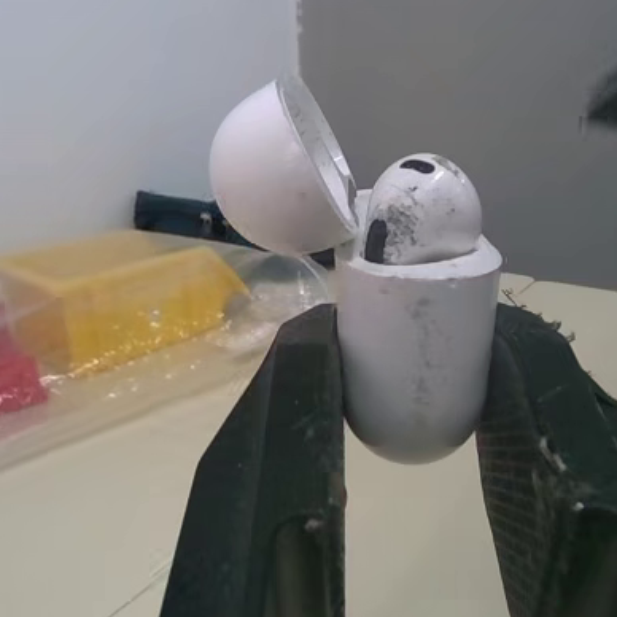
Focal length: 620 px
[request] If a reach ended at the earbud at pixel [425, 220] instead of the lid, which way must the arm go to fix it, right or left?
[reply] left
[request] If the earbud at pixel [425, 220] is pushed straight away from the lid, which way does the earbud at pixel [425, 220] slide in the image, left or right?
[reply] right
